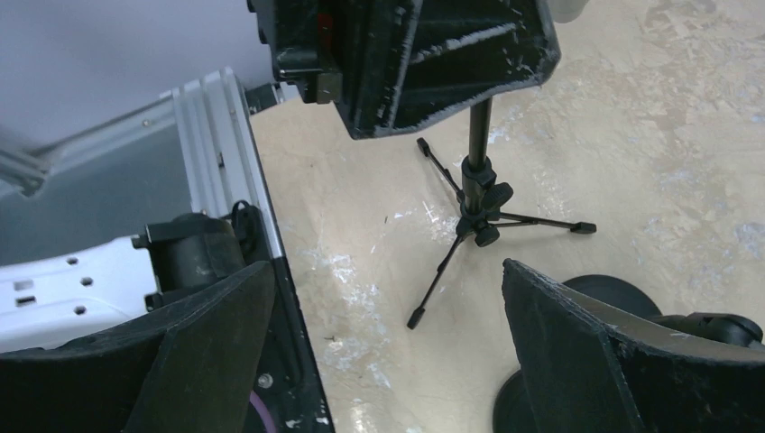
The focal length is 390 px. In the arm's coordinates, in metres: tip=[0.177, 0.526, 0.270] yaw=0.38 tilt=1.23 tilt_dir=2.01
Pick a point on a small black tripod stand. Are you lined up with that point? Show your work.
Small black tripod stand: at (475, 203)
Spot straight below the gripper: (432, 351)
Offset right in the image ≈ 0.044 m
Offset up in the image ≈ 0.087 m
Image right, in the arm's axes = (cos(yaw), sin(yaw)) = (cos(0.38), sin(0.38)) = (0.929, 0.371)
Image up, in the arm's axes = (-sin(yaw), cos(yaw)) = (-0.371, 0.929)
Move = offset right × image right + offset up × image up = 0.044 × (0.929, 0.371) + 0.087 × (-0.371, 0.929) = (0.009, 0.097) m
Goal = tip + move = (0.177, 0.526) + (0.009, 0.097) = (0.186, 0.623) m
Distance to move = √(0.009² + 0.097²) = 0.097 m
Lined up (within 0.02 m)? 0.097 ≥ 0.02, so no
